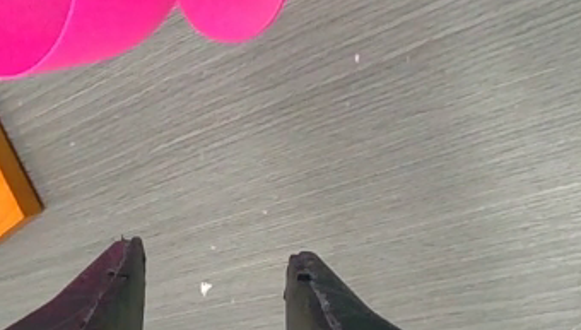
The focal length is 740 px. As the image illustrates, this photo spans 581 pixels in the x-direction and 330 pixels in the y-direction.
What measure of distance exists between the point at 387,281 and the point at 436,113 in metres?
0.093

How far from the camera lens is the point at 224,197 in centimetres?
43.3

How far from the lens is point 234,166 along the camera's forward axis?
425mm

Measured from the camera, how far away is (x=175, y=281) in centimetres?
46.2

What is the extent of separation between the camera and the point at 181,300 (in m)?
0.462

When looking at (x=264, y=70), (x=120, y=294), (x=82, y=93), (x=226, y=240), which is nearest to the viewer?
(x=120, y=294)

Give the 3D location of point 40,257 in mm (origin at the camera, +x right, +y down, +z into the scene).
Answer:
(-181, 66, 518)

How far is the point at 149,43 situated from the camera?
0.437m

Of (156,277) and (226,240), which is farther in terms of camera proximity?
(156,277)

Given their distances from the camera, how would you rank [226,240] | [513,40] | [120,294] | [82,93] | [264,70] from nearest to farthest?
[120,294]
[513,40]
[264,70]
[226,240]
[82,93]

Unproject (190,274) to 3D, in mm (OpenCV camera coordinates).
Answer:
(-63, 68, 455)

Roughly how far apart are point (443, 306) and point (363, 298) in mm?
43

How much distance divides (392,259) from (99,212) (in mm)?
202

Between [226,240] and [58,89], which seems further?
[58,89]

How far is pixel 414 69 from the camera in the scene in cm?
36.7

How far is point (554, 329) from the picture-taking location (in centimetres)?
35.9

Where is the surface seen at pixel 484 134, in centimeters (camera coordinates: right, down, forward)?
(9.0, -1.4, 35.7)

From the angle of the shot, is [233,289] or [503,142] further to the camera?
[233,289]

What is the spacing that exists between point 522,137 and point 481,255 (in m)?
0.061

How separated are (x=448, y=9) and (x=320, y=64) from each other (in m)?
0.071

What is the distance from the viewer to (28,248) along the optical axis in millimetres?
521

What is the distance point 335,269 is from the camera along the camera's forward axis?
0.408 meters

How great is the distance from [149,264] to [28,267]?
0.379 feet
